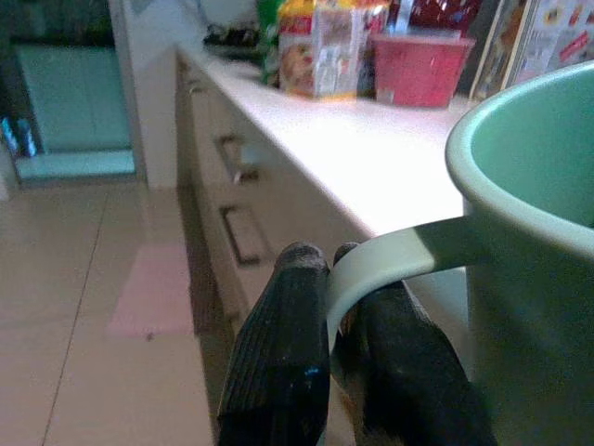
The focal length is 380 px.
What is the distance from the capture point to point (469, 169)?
65 mm

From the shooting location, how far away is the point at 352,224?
0.670 feet

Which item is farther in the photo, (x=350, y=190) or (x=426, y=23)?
(x=426, y=23)

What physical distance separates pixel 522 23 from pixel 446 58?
0.524 ft

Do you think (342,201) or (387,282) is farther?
(342,201)

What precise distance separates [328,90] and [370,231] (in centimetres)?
39.5

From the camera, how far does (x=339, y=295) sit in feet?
0.236

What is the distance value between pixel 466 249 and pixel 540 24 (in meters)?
0.610

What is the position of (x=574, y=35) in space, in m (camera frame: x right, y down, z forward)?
(0.395, -0.270, 0.541)

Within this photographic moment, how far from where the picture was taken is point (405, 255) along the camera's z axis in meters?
0.071

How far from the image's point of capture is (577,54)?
0.557 m

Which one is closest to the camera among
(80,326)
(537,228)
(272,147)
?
(537,228)

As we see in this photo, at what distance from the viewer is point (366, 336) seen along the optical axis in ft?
0.212

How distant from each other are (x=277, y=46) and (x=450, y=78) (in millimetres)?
257

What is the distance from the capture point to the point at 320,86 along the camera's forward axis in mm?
523

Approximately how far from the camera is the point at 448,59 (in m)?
0.474

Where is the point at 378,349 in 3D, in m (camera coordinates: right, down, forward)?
(0.013, 0.021, 0.061)

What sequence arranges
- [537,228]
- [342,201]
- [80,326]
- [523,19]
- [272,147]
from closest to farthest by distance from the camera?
[537,228], [342,201], [272,147], [523,19], [80,326]

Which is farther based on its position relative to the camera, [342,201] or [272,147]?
[272,147]

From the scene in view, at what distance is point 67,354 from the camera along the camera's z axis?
107.0cm

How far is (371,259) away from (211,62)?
957 millimetres

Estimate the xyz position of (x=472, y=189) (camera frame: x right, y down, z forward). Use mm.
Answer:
(28, -6, 62)

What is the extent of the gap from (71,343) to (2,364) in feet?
0.542
